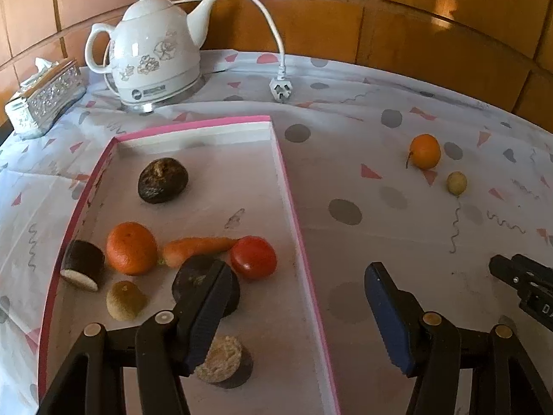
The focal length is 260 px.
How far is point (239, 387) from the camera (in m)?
0.121
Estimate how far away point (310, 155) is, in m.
0.271
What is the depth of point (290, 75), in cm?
42.4
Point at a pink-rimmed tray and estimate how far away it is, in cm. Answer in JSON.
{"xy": [286, 407], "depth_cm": 11.5}
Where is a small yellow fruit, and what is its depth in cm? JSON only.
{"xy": [456, 182], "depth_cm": 25.2}
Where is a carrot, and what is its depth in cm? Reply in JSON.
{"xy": [179, 249], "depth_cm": 16.2}
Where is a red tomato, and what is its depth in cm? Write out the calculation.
Position in the image: (253, 255)
Edges: (250, 236), (256, 278)
Span in pixels = √((256 - 250)² + (278 - 236)²) = 42 px
Actual span ≈ 2.8 cm
Depth = focal length × actual span / span in pixels = 260 × 2.8 / 42 = 17.3 cm
